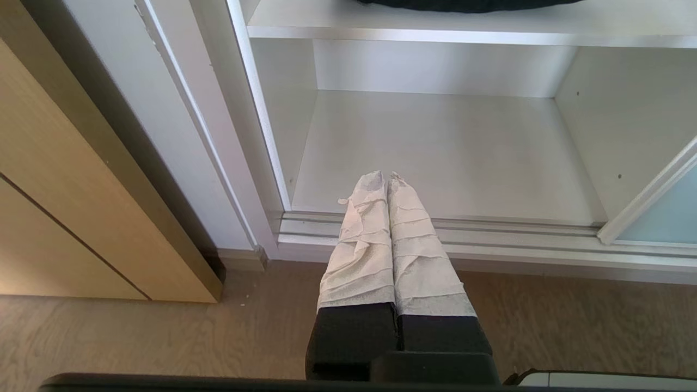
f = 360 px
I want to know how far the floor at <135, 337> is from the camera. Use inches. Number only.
30.0
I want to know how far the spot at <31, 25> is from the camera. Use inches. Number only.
12.5
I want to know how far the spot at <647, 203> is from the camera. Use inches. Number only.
26.4
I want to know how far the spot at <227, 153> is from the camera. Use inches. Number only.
22.0
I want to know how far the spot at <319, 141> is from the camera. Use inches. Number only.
39.9
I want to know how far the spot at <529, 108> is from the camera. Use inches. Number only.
43.5
